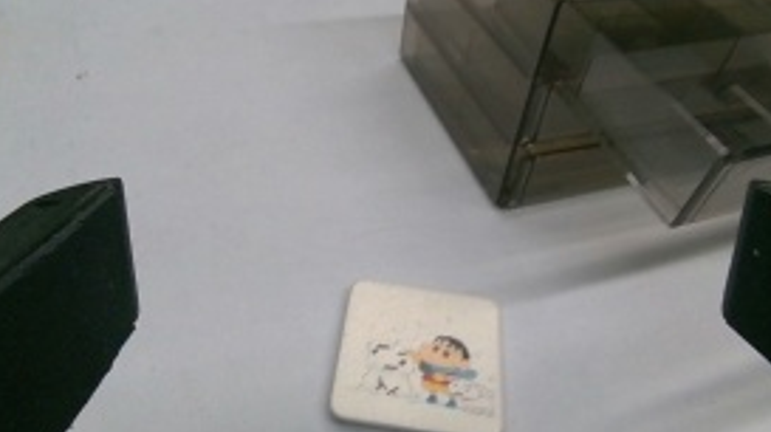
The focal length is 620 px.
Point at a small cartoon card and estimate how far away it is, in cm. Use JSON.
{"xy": [416, 382], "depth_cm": 21.3}
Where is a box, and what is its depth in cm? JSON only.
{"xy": [679, 35], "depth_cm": 23.9}
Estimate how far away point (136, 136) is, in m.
0.298
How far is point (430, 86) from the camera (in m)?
0.337
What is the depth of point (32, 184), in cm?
26.7
